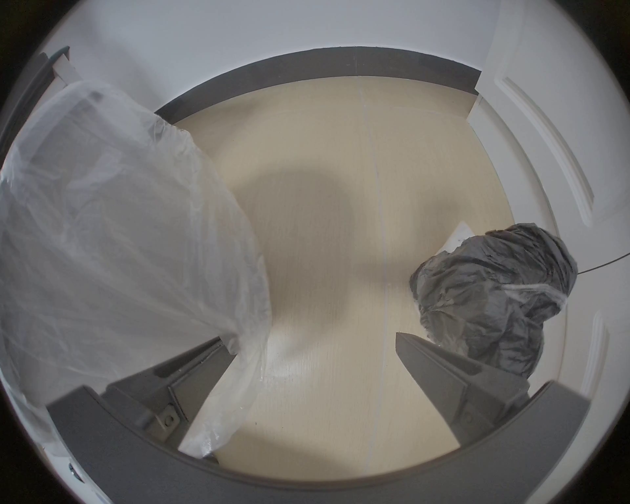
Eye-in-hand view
Relative to the camera, the spot at (431, 210) sits at a depth of 216 mm.
From the spot at (423, 120) to the spot at (431, 210) it is 238 mm.
The spot at (423, 207) lies at roughly 220 mm from the camera.
Checking the spot at (286, 307) against the spot at (423, 120), the one with less depth is the spot at (286, 307).
Straight-line distance, the spot at (286, 307) to the spot at (392, 338): 137 mm.
The camera is separated from the spot at (242, 133) by 331 mm.
